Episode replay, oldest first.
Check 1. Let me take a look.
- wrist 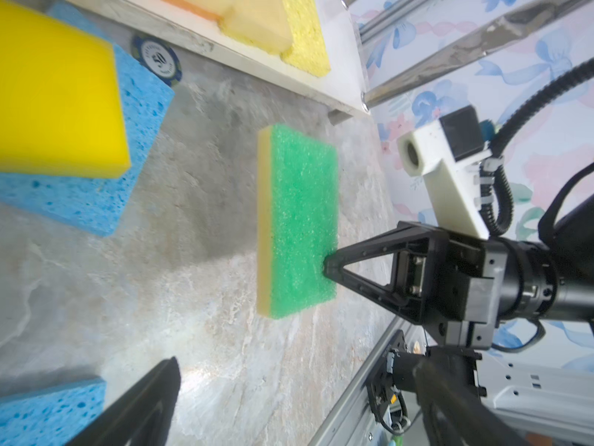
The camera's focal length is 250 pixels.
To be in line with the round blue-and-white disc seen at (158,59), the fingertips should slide 11 centimeters left.
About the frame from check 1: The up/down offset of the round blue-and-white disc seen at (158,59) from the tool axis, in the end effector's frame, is 11 centimeters up.
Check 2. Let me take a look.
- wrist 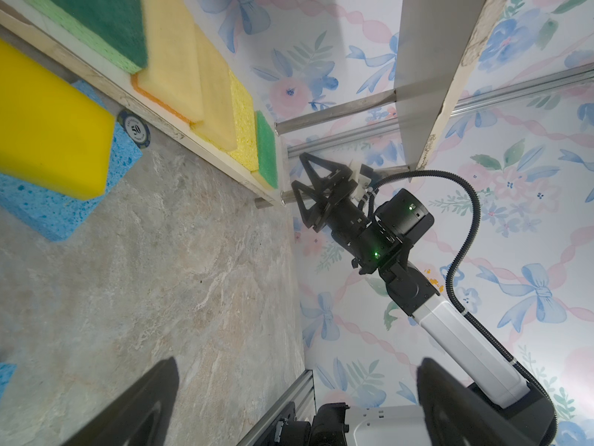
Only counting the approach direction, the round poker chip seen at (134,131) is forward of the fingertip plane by 24 centimeters.
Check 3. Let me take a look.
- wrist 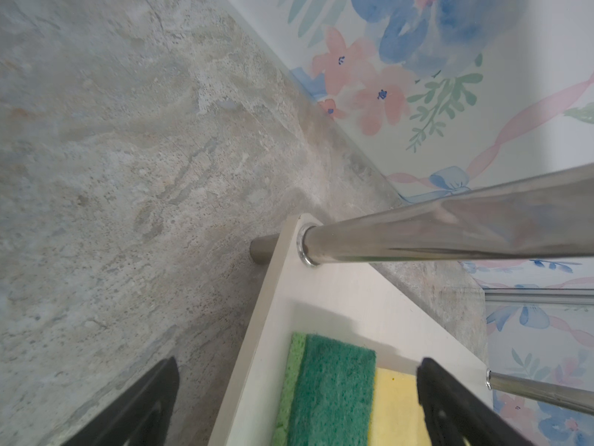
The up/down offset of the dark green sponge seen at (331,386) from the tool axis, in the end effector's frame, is 6 centimeters down.
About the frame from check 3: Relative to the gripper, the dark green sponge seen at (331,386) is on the right.
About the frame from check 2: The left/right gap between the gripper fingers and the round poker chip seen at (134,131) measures 18 centimeters left.
